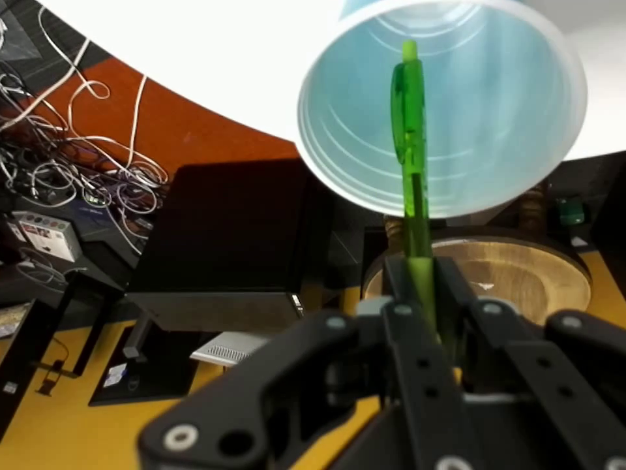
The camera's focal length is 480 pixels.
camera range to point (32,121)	1.43 m
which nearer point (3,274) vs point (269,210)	point (269,210)
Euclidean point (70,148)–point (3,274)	1.11 m
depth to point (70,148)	1.50 m
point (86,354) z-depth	2.17 m
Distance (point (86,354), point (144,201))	0.95 m
